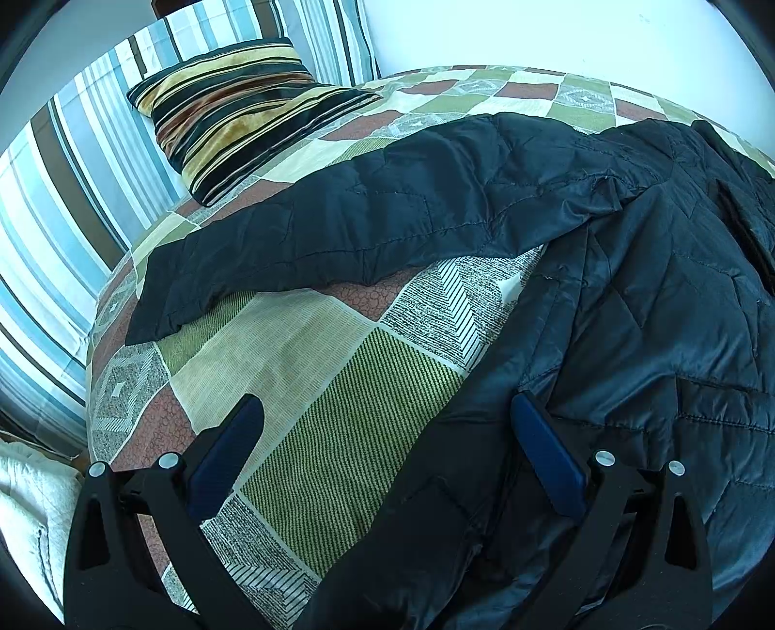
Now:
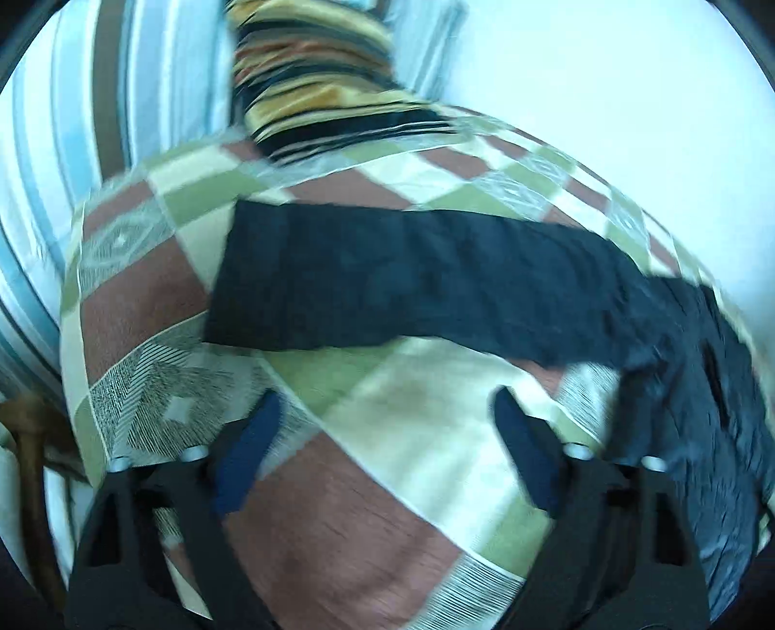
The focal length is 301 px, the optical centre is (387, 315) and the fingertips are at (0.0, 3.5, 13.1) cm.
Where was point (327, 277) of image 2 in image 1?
[192, 278]
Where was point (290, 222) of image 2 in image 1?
[183, 249]
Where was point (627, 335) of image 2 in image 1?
[516, 201]
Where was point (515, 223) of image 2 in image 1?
[376, 152]
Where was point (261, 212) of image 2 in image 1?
[168, 249]
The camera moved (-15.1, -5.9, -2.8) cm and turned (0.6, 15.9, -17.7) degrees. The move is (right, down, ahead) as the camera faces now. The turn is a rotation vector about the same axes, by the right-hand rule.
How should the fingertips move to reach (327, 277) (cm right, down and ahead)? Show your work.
In image 1: (192, 278)
Lens distortion: too large to triangulate
Depth ~ 18.1 cm
Right of the camera = (x - centre x) * depth / focal length = (327 - 387) * 18.1 / 301 = -3.6 cm
Down from the camera = (y - centre y) * depth / focal length = (277 - 315) * 18.1 / 301 = -2.3 cm
From the fingertips = (right, down, depth) - fingertips = (-3.6, -2.3, 18.1) - (0.0, 3.5, 13.1) = (-3.6, -5.8, 5.0) cm
Between the fingers? no
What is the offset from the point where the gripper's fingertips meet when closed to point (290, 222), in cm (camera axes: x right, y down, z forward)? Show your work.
In image 1: (183, 249)
Lens distortion: too large to triangulate
Depth ~ 20.3 cm
Right of the camera ~ -7.0 cm
Down from the camera ~ -6.7 cm
From the fingertips = (right, down, depth) - fingertips = (-7.0, -6.7, 20.3) - (0.0, 3.5, 13.1) = (-7.0, -10.2, 7.2) cm
Between the fingers? no
